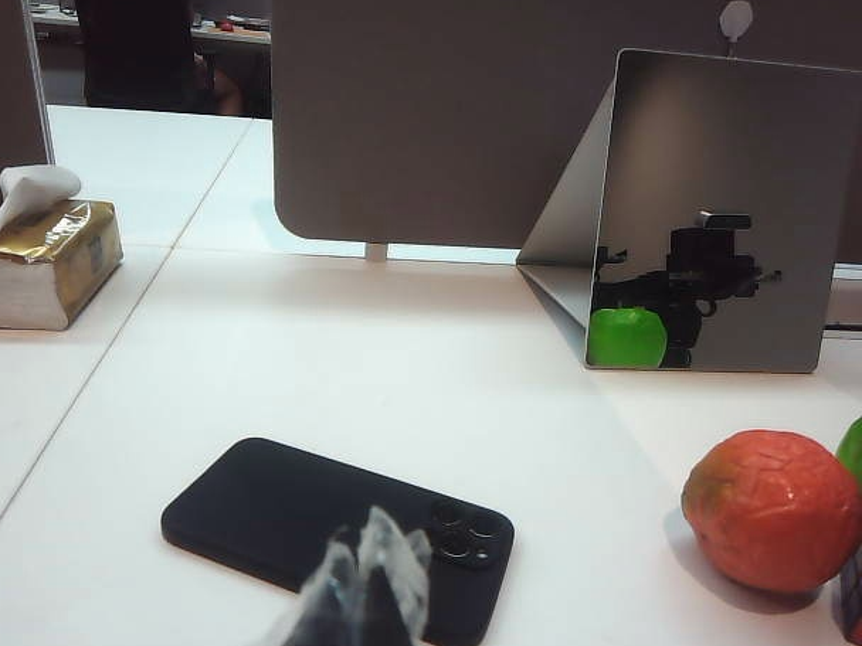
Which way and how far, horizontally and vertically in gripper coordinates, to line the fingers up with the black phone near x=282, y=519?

Aligning the claw with the black phone near x=282, y=519 in the gripper's frame takes 5.9 centimetres left and 15.3 centimetres down.

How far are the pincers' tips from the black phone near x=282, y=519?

The fingertips are 23.2 centimetres from the black phone near x=282, y=519.

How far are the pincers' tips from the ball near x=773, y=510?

The fingertips are 25.0 centimetres from the ball near x=773, y=510.

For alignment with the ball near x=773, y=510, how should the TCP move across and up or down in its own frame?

In the gripper frame, pointing the fingers straight at the ball near x=773, y=510 calls for a shift of 16.1 centimetres right and 12.6 centimetres down.

